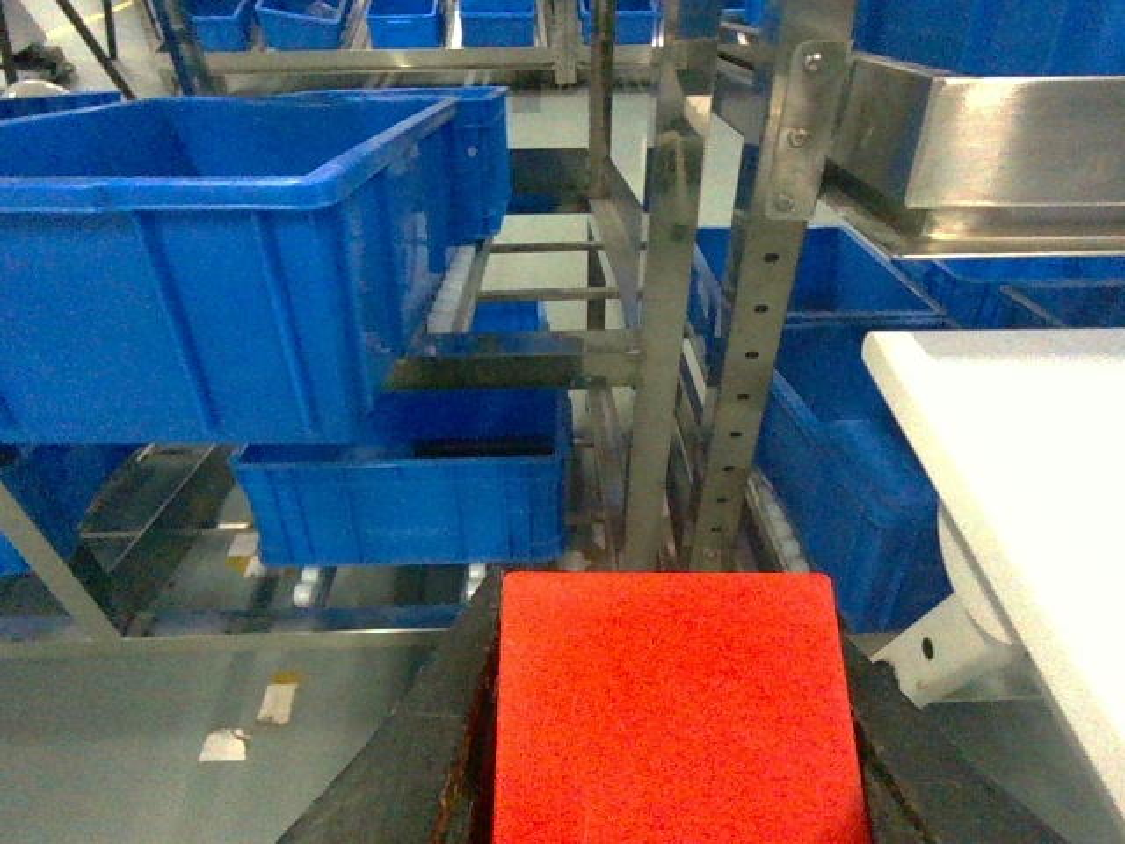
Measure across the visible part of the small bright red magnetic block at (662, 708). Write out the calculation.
Physical size ≈ 3.5 cm
Opposite edges: (500, 708), (848, 708)
Size in pixels = 848 - 500 = 348 px
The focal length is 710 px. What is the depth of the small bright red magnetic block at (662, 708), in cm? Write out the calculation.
Depth = focal length × physical size / size in pixels = 710 × 3.5 / 348 = 7.1 cm
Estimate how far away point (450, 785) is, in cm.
6.2
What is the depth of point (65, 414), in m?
0.45
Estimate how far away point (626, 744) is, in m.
0.07
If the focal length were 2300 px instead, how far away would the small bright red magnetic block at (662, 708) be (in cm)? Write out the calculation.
Depth = focal length × physical size / size in pixels = 2300 × 3.5 / 348 = 23.1 cm
